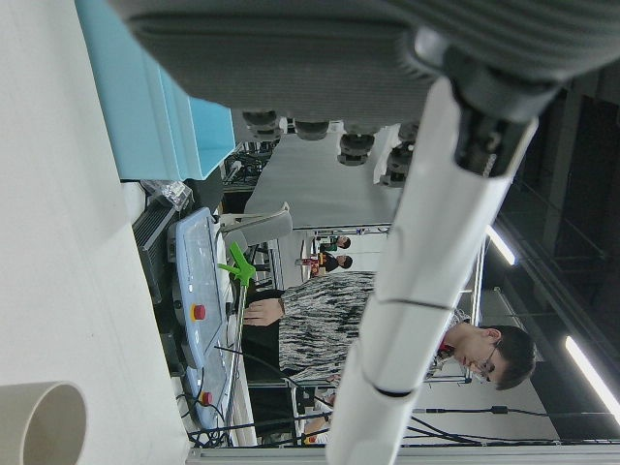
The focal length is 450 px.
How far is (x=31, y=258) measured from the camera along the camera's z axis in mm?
457

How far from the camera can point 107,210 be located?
23.81 inches

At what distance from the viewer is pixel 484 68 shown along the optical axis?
0.226 feet

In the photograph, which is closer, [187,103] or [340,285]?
[187,103]

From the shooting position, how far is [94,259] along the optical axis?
1.874ft

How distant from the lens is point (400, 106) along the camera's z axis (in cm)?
9.2

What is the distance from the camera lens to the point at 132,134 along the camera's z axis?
0.618 metres

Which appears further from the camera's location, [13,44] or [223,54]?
[13,44]

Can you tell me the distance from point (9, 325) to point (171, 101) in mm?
329

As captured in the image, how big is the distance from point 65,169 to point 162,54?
507mm

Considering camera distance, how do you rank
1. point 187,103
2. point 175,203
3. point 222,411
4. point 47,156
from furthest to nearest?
1. point 222,411
2. point 175,203
3. point 187,103
4. point 47,156

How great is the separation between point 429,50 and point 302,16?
22mm

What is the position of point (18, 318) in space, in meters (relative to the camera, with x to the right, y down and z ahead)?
(-0.285, 0.086, 0.436)

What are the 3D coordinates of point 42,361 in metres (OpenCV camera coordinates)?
(-0.281, 0.137, 0.465)

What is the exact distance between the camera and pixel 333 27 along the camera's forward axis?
0.075 m

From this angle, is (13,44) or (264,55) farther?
(13,44)

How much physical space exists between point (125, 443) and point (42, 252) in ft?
1.031

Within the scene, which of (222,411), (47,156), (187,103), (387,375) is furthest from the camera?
(222,411)

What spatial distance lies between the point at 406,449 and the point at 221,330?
48.4cm

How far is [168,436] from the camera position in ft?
2.515

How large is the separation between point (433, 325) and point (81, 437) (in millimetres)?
368

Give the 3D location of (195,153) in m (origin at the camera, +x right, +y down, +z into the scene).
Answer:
(-0.162, -0.107, 0.622)

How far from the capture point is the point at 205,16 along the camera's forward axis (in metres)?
0.076
